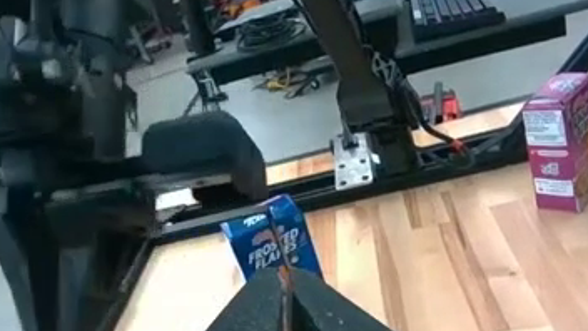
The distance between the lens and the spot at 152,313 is 627 millimeters.
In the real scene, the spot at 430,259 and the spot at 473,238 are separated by 54 millimeters, point to point.
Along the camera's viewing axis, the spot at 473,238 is 593 millimeters out.
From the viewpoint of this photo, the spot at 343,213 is 716 millimeters away.
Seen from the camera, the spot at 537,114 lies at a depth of 559 millimeters.
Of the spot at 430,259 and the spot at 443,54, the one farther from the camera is the spot at 443,54.
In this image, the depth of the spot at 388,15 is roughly 1150 millimeters.
